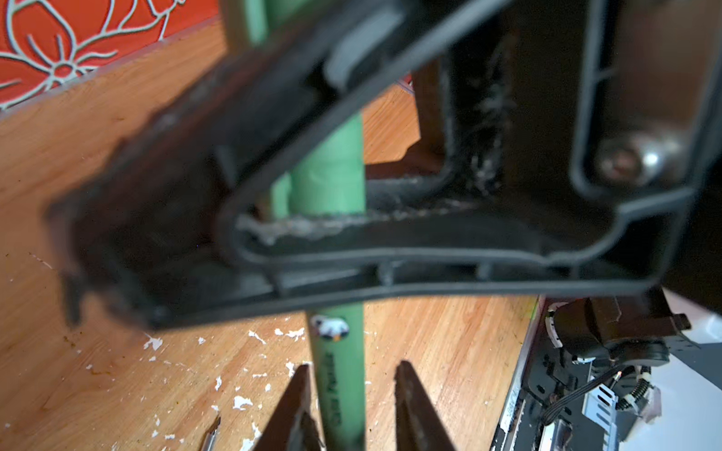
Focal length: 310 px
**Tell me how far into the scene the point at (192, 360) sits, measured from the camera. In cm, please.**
32.3cm, roughly.

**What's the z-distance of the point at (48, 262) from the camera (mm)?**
Around 328mm.

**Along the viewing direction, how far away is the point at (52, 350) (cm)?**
Close to 29.8cm.

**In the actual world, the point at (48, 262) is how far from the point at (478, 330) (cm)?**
Looks like 51.0cm.

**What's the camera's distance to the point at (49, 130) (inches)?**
It's about 15.3in away.

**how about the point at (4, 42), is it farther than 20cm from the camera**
yes

